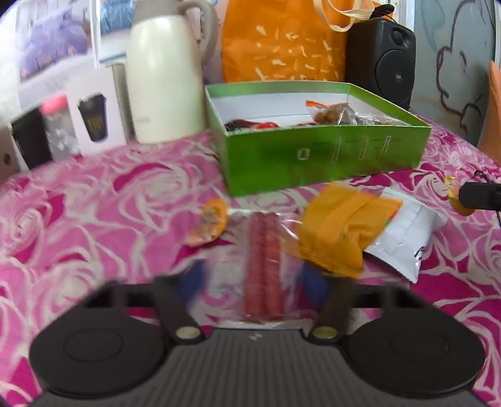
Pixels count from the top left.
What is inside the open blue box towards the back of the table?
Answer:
The open box is green rather than blue, and it holds several wrapped packets.
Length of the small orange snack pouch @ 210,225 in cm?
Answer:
4.0 cm
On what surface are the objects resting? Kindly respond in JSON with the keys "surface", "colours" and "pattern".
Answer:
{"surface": "cloth-covered table", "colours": ["pink", "white"], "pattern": "roses"}
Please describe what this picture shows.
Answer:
A dark gripper reaches towards a clear packet of reddish sticks on a patterned tablecloth, with an orange pouch and a white sachet beside it and an open green box, a pale jug, a black speaker and an orange bag behind.
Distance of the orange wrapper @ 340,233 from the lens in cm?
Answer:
14.8 cm
